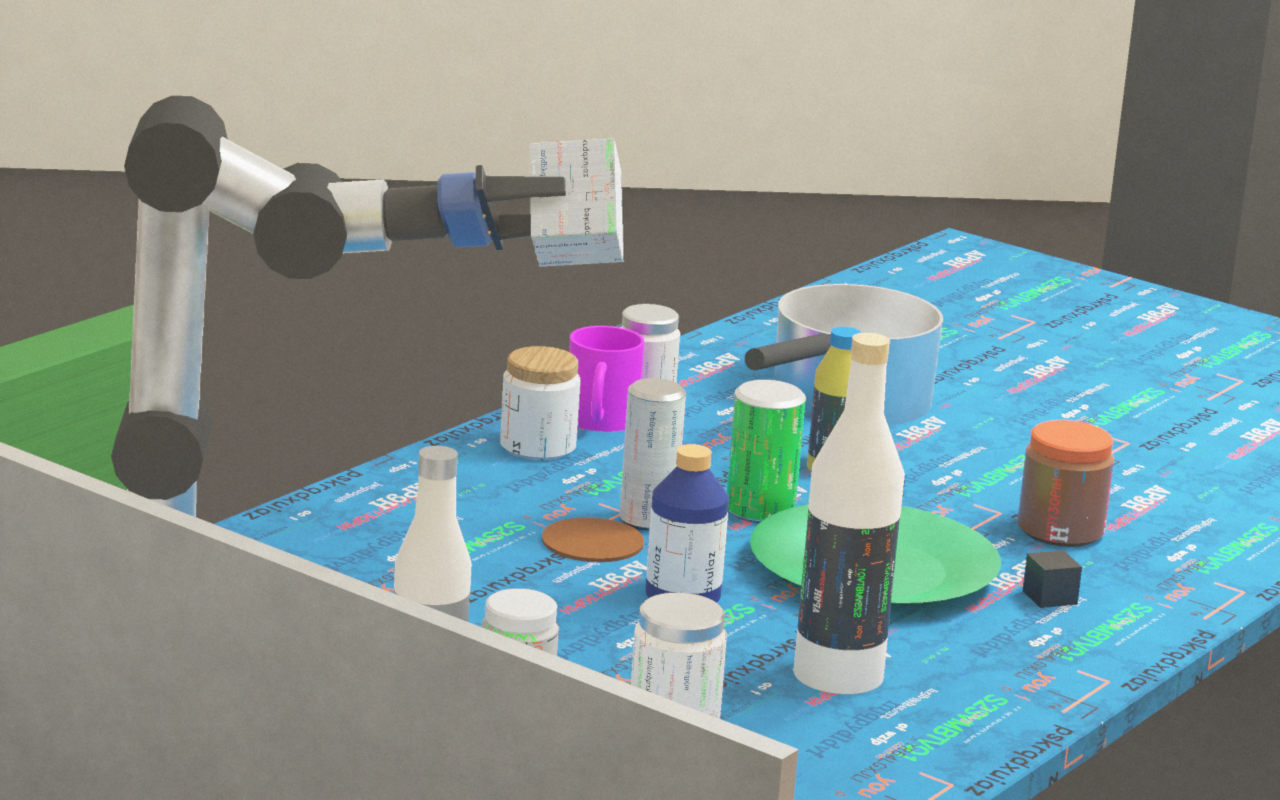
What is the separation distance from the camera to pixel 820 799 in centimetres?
248.8

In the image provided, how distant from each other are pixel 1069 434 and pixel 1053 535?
3.76 inches

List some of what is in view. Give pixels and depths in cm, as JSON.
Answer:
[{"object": "jar", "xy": [1066, 483], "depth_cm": 296.3}]

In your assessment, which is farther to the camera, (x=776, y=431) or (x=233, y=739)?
(x=776, y=431)

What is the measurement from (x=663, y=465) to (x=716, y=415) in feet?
1.059

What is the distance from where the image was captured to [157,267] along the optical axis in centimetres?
263.2

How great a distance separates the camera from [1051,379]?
11.213ft

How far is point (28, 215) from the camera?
20.191 feet

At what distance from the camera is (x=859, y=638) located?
8.694 feet

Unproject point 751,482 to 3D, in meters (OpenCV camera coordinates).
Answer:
(0.104, 0.077, 2.979)

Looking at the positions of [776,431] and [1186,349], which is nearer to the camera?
[776,431]

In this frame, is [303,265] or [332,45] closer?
[303,265]

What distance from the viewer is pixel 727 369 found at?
11.090ft

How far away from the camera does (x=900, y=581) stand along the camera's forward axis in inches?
113.44

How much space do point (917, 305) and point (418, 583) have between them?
99.5 cm

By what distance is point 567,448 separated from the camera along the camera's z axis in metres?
3.109

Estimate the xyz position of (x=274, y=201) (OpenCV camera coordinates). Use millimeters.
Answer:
(-299, -163, 2620)

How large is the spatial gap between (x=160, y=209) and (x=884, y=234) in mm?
3906
